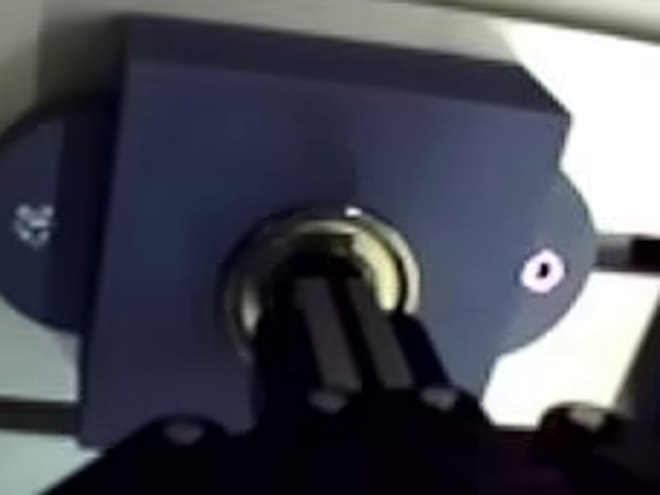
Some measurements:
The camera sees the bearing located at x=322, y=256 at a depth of 0.181m.
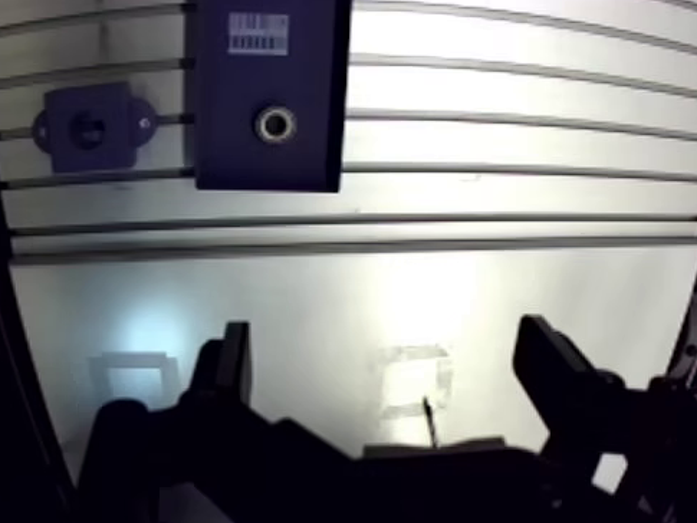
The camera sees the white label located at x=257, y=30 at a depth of 0.434m.
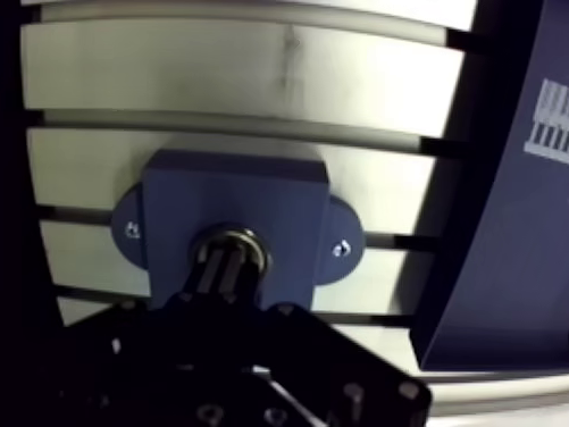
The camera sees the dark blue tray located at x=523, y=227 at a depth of 0.196m.
